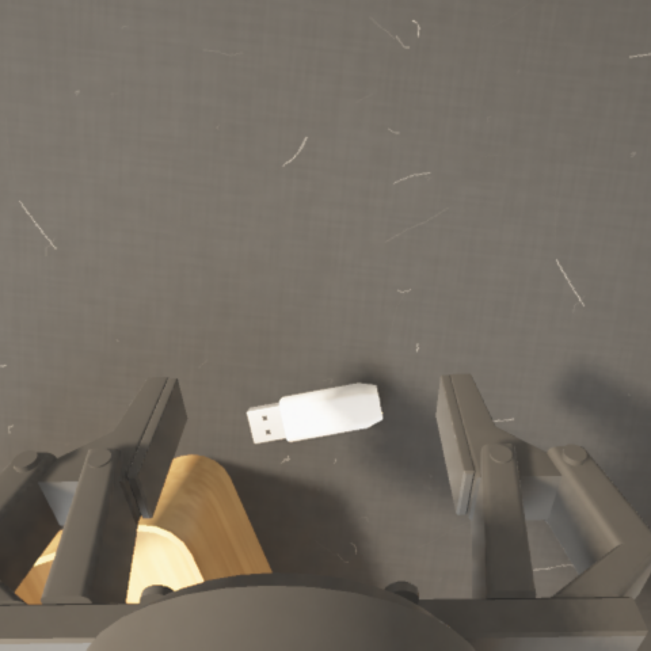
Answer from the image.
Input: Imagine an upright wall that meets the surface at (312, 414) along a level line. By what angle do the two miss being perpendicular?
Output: 0 deg
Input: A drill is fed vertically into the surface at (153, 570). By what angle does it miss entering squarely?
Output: 0 deg
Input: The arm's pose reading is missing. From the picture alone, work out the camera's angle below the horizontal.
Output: 79 deg
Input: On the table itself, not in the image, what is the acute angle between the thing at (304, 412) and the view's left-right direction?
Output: 12 deg
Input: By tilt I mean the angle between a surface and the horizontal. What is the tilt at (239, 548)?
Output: 90 deg
